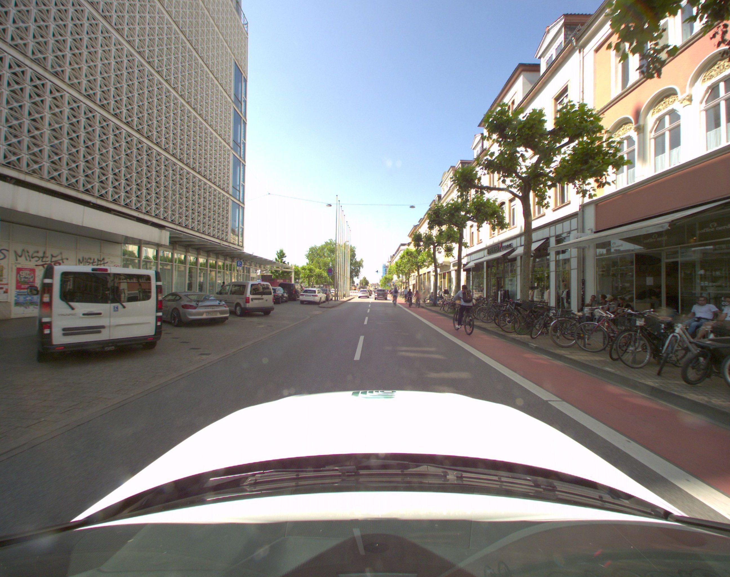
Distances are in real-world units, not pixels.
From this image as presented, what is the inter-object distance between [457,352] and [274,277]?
3761 cm

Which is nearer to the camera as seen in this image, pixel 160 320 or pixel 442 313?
pixel 160 320

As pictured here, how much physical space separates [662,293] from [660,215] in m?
2.97

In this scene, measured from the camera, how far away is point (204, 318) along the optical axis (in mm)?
10115

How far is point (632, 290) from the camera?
42.7 ft

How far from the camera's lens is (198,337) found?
833 centimetres

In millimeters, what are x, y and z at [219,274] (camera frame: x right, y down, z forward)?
(-13845, -1106, 25152)

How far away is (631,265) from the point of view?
1296cm

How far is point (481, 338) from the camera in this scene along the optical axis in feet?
29.2

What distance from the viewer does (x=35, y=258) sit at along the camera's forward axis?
1097cm

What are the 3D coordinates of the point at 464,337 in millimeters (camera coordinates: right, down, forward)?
(3076, 1637, 8890)

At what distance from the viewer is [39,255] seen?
1116 centimetres

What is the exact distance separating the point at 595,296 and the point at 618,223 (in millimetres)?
3193

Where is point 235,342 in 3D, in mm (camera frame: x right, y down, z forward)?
(-3914, 1596, 7935)

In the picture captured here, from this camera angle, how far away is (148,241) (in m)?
13.4

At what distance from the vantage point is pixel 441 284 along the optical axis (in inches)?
1623

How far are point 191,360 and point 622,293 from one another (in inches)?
688

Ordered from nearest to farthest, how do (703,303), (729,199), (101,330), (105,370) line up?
(105,370)
(101,330)
(729,199)
(703,303)

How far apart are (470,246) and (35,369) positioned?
2948 cm

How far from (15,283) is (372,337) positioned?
13.8 meters

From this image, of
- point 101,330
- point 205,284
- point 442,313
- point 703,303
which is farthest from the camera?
point 205,284

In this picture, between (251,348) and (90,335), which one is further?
(251,348)

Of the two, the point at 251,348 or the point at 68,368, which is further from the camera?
the point at 251,348
